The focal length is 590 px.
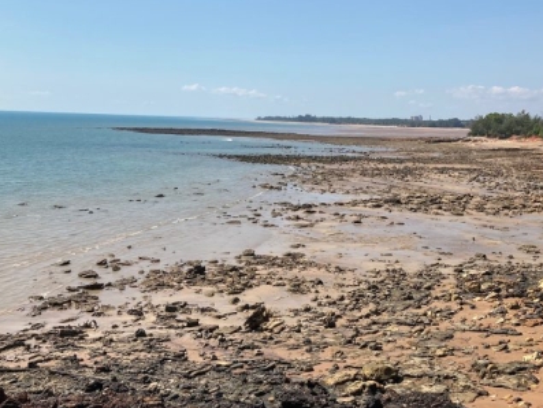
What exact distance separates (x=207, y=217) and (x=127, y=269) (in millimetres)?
9183

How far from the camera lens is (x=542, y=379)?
7740 mm

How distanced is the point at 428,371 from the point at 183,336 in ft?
14.3

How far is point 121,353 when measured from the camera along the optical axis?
964 centimetres

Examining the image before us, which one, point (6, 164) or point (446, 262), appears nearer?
point (446, 262)

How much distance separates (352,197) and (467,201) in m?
5.89

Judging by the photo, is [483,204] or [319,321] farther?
[483,204]

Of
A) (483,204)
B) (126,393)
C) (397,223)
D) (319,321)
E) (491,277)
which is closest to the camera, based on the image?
(126,393)

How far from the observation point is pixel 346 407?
23.6ft

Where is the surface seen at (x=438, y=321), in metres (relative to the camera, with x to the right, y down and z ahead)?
(3.03, 2.13, 10.50)

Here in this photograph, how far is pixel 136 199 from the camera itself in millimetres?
29904

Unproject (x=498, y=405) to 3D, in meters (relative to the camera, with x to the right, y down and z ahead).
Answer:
(2.81, 2.50, 7.09)

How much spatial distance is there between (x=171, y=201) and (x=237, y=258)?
1297cm

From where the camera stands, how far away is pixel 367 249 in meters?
17.5

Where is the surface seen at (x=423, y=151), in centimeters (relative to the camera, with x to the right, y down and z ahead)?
(2042, -707, 7788)

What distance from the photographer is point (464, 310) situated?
1106 centimetres

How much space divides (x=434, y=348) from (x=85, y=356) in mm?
5483

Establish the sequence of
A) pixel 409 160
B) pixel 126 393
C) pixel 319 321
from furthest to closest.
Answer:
pixel 409 160
pixel 319 321
pixel 126 393

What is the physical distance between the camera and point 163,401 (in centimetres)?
713

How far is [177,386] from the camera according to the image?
8.14 meters

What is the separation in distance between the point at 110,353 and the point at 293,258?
764cm

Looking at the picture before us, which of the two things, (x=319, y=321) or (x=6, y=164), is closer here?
(x=319, y=321)

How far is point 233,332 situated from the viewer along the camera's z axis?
10564mm
